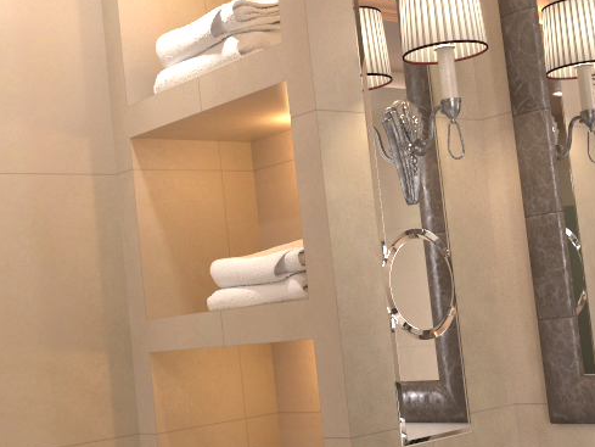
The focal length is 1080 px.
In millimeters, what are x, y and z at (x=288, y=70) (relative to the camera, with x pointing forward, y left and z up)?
(2181, 17, 310)

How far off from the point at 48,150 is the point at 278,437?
3.09ft

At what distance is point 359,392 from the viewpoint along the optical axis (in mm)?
2094

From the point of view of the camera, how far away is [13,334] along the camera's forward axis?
2464 mm

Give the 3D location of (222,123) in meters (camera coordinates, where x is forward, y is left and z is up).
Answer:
(2.58, 0.18, 0.24)

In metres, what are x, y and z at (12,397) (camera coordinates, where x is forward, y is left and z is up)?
(2.44, 0.64, -0.39)

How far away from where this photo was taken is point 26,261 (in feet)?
8.23

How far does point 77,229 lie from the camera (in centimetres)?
260

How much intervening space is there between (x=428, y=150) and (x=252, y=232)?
762mm

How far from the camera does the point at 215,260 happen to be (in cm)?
276

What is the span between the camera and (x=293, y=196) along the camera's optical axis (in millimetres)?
2757

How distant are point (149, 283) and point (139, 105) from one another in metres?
0.43

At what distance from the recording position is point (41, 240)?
8.33 ft

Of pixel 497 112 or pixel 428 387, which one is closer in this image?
pixel 428 387

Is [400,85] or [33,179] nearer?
[400,85]

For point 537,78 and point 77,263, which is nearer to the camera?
point 537,78

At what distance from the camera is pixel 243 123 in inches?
103

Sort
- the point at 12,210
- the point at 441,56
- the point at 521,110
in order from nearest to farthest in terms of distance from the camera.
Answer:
the point at 441,56
the point at 521,110
the point at 12,210

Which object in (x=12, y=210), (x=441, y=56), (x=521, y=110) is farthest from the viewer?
(x=12, y=210)

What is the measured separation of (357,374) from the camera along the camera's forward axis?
2.10 metres

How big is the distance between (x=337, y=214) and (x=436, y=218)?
11.0 inches

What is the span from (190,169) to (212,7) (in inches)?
17.9

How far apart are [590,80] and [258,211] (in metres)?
1.00
